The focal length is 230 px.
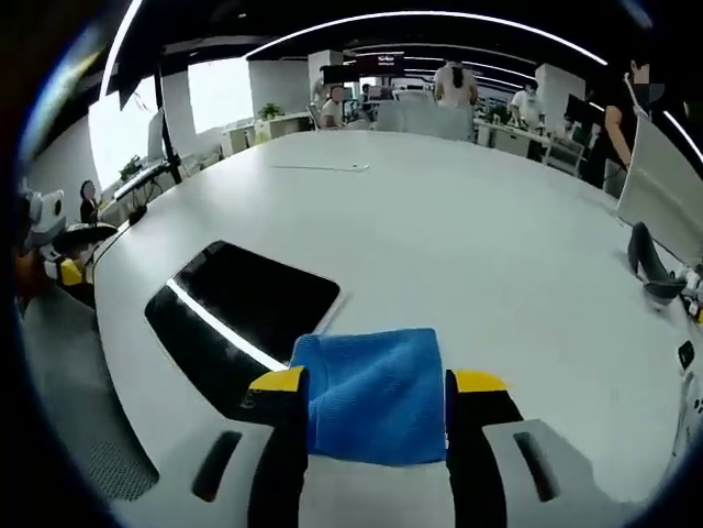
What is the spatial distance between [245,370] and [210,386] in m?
0.04

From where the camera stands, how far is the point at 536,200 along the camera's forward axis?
0.39 metres

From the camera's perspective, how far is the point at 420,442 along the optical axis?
0.11 m

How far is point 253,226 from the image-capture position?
315 millimetres

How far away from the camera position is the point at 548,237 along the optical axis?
0.938ft

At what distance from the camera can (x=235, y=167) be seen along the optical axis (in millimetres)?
632

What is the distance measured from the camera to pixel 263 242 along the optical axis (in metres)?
0.28

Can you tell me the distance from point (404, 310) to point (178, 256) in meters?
0.33

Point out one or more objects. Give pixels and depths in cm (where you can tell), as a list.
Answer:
- mirror [236, 308]
- blue cleaning cloth [374, 391]: 13.7 cm

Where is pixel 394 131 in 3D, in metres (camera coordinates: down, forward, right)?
(-0.728, 1.081, 0.167)

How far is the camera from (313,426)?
0.390 feet

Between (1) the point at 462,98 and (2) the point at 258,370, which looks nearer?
(2) the point at 258,370

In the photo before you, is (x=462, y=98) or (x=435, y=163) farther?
(x=462, y=98)

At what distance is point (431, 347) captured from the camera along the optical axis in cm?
16.1

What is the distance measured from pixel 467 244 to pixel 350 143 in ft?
2.08

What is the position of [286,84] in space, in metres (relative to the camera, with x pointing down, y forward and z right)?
(-4.525, 4.144, -1.920)

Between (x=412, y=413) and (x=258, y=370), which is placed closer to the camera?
(x=412, y=413)

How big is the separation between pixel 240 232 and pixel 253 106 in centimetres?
560.8
